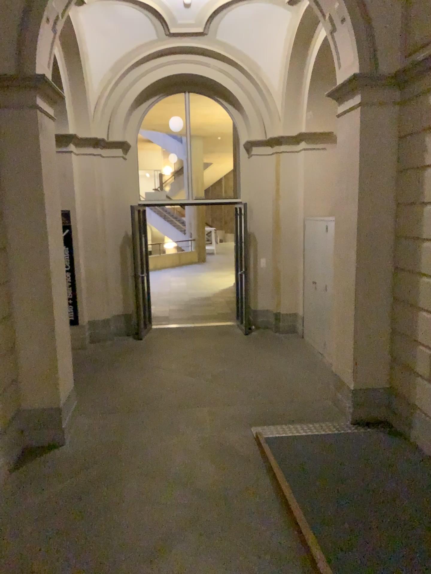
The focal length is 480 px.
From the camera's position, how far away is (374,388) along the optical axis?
14.7ft

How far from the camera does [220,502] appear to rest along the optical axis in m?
3.35

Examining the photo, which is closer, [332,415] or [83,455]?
[83,455]

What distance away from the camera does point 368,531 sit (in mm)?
2775

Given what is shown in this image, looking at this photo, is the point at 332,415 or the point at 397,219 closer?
the point at 397,219

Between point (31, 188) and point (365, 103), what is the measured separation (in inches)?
115

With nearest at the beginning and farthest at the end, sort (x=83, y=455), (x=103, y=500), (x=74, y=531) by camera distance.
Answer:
(x=74, y=531), (x=103, y=500), (x=83, y=455)

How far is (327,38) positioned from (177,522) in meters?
4.27

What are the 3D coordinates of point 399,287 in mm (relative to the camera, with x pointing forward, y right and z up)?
(4301, 1662, -57)

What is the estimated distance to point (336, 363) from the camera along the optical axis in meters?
4.83

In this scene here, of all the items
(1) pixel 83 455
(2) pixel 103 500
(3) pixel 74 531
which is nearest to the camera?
(3) pixel 74 531

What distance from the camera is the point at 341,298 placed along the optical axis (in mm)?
4551

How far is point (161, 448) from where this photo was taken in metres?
4.10

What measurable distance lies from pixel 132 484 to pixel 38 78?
3281 mm

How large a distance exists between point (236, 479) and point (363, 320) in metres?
1.82

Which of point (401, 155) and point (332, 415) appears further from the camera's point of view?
point (332, 415)

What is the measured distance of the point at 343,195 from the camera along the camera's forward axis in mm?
4359

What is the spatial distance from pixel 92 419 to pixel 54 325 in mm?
1127

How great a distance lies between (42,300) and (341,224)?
276 centimetres

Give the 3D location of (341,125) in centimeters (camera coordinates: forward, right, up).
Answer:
(430, 114, 140)

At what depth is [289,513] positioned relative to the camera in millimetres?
2965

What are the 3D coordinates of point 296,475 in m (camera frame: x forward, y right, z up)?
(3.50, 0.60, -1.43)

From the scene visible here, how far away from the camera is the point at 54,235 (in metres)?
4.14
